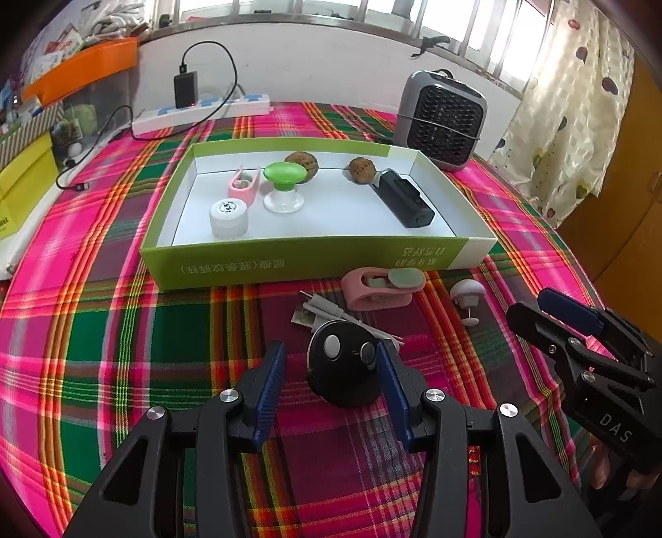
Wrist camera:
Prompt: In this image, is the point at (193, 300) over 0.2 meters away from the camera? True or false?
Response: false

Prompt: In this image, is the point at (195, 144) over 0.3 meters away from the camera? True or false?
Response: false

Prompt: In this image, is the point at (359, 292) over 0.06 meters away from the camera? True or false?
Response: true

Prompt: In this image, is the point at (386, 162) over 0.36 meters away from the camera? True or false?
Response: false

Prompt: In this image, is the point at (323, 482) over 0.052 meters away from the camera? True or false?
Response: true

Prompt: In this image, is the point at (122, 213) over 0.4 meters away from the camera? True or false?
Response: false

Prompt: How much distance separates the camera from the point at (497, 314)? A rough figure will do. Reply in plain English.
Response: It's about 0.17 meters away.

